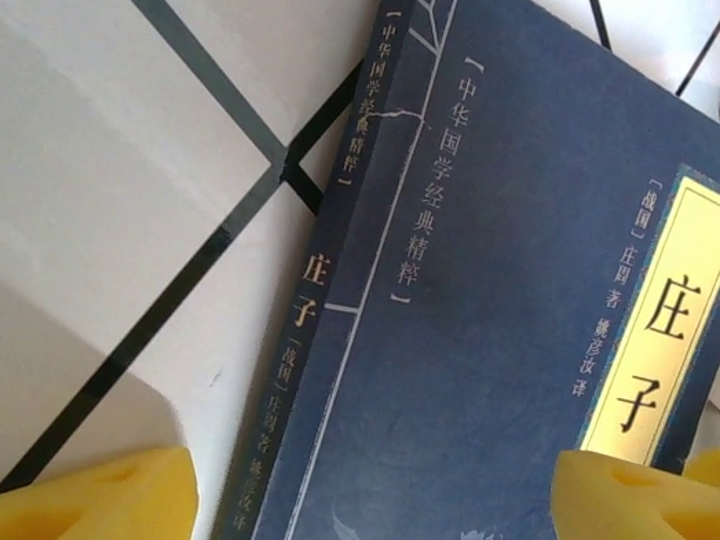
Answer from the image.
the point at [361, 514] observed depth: 109 mm
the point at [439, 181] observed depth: 103 mm
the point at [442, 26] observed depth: 97 mm
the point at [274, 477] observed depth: 97 mm
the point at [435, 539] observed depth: 122 mm
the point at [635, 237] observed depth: 133 mm
